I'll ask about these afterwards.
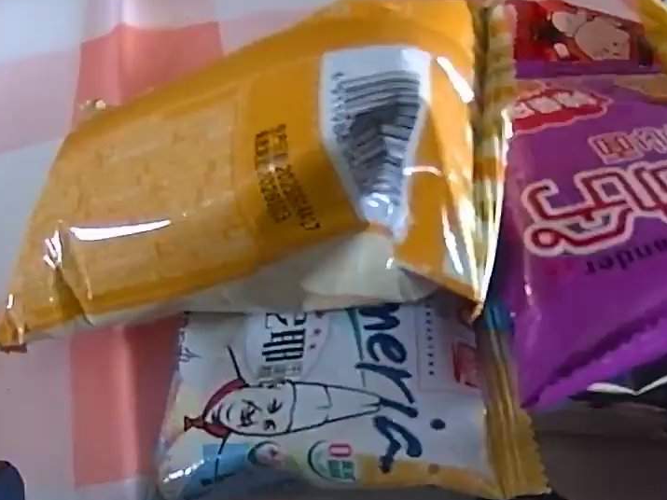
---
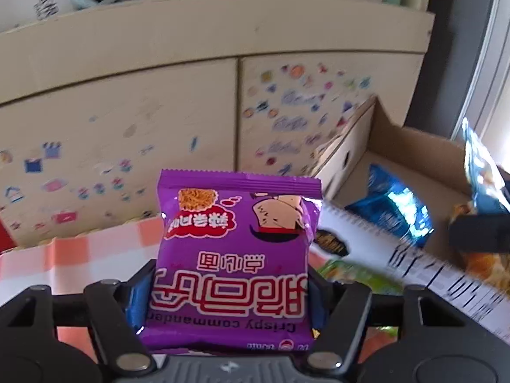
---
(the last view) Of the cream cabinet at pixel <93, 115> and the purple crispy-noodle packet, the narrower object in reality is the purple crispy-noodle packet.
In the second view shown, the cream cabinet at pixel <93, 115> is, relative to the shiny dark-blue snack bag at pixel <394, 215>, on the left.
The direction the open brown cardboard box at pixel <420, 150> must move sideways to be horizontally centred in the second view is left.
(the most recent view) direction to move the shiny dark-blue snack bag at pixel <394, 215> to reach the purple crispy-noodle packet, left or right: left
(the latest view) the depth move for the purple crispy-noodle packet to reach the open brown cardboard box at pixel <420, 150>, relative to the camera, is farther
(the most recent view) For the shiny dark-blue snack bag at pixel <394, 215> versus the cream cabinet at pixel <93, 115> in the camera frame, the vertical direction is down.
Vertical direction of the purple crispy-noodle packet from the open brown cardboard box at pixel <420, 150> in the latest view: down
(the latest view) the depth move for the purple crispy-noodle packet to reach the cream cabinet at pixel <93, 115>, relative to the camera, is farther
